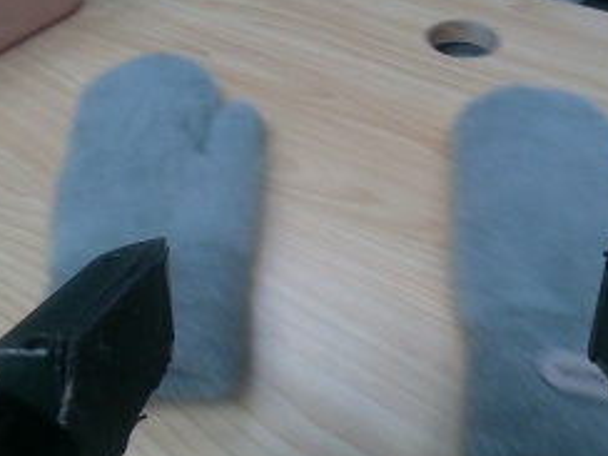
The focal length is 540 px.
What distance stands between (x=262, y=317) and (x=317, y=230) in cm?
5.5

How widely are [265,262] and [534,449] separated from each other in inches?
5.50

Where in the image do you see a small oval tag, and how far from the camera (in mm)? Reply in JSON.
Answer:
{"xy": [574, 375], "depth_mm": 174}

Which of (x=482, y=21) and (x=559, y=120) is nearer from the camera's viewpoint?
(x=559, y=120)

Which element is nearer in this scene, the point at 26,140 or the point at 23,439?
the point at 23,439

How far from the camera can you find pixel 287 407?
20.7 cm

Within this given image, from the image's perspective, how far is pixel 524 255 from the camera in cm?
21.3

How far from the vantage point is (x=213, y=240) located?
0.769 ft

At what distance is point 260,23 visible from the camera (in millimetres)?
402

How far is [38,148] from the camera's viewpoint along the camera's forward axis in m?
0.32

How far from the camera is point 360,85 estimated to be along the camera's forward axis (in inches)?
13.54

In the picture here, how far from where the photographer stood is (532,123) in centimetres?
26.5

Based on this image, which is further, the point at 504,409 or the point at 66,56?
the point at 66,56

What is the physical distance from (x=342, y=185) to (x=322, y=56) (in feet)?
0.41

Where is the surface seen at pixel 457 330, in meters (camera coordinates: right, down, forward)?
(0.065, 0.043, 0.225)

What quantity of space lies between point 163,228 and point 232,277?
0.121 feet

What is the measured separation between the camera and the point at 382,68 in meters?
0.35

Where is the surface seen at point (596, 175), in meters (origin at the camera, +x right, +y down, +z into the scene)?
(0.138, -0.025, 0.249)
